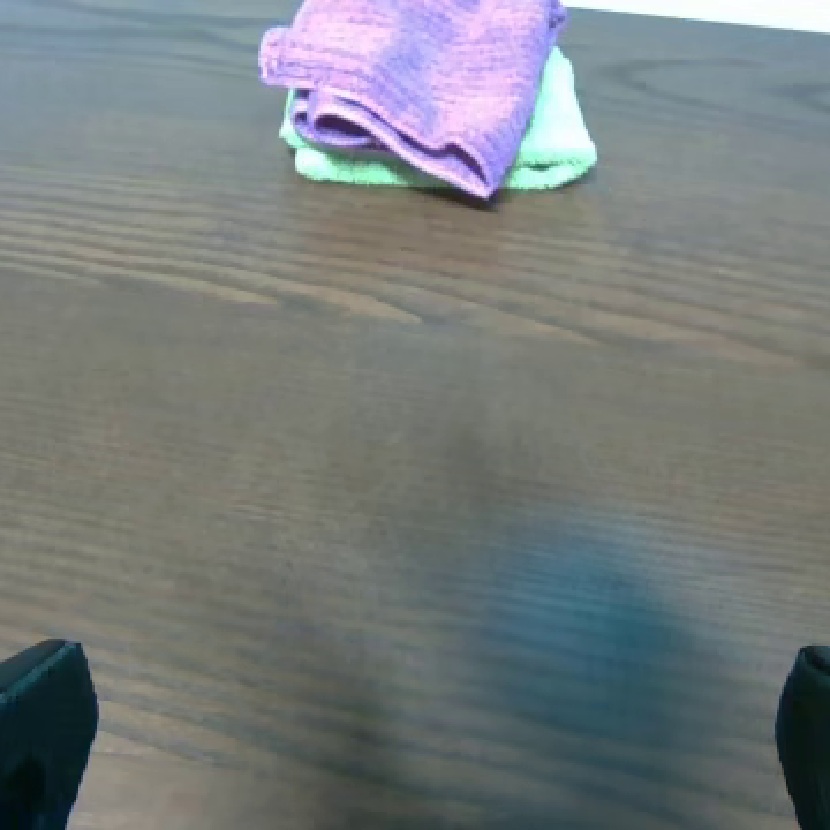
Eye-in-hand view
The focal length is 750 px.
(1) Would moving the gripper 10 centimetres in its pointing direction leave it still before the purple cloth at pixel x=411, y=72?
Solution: Yes.
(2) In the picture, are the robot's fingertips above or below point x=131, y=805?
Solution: Above.
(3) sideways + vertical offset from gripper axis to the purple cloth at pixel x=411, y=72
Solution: 0.9 centimetres left, then 6.3 centimetres up.
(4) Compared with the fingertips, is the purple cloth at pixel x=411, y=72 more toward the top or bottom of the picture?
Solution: Top.
